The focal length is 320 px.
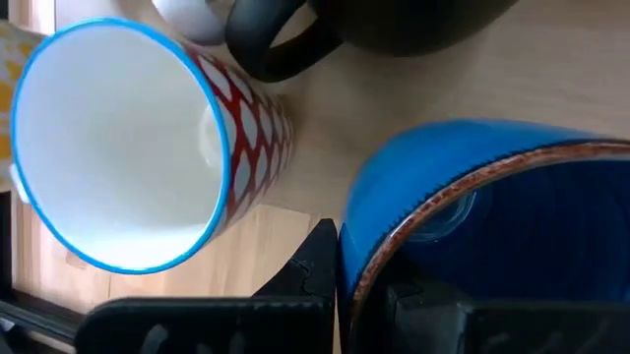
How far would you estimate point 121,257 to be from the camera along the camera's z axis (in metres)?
0.10

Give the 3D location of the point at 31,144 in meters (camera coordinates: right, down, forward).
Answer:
(-0.091, -0.012, 0.101)

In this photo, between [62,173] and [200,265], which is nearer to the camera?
[62,173]

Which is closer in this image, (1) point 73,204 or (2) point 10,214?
(1) point 73,204

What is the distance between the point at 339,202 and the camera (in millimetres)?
197

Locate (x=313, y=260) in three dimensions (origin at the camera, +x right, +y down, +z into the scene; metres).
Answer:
(-0.001, 0.019, 0.075)

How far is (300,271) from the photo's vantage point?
0.225 feet

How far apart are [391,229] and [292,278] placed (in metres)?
0.02

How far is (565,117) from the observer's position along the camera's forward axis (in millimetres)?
163

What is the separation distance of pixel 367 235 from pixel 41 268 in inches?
15.56

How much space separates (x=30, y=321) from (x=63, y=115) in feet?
1.13

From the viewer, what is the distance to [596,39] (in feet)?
0.51

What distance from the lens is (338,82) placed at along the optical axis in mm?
183

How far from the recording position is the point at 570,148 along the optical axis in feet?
0.19

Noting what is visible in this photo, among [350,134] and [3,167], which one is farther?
[350,134]

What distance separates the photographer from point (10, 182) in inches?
5.01

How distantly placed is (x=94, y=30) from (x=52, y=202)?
56 mm

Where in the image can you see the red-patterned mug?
[129,157]
